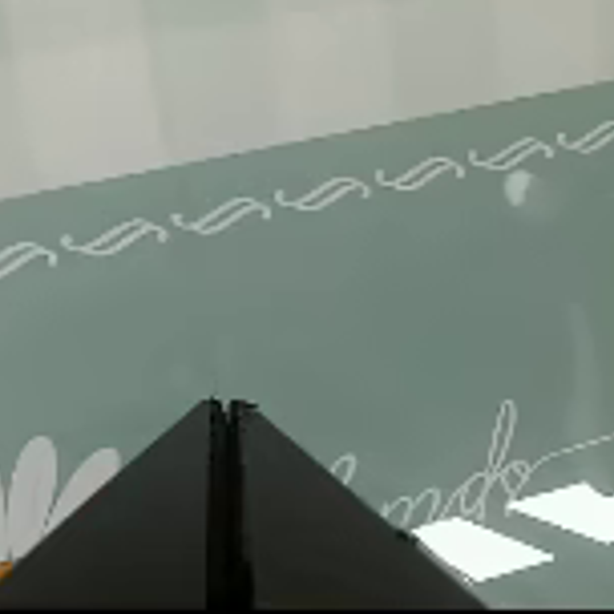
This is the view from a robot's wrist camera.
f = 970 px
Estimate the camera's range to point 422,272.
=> Around 33.5 centimetres.
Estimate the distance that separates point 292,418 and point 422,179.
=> 9.1 centimetres or so.
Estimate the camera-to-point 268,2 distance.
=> Approximately 29.8 centimetres.
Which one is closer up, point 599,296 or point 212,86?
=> It's point 212,86.
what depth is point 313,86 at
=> Roughly 30.8 centimetres from the viewpoint.
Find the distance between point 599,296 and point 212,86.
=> The distance is about 16.4 centimetres.
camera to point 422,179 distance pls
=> 32.8 centimetres.
